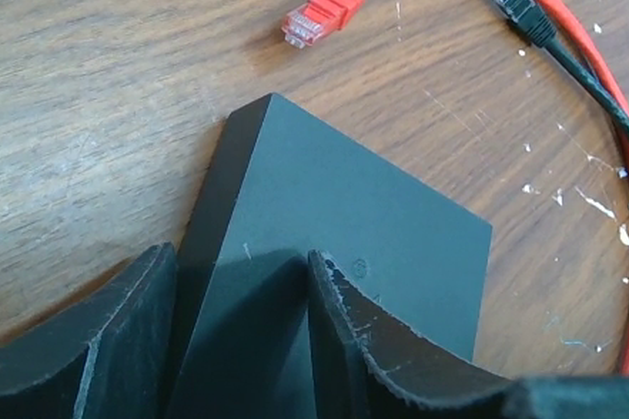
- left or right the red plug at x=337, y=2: right
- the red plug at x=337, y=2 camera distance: 0.189 metres
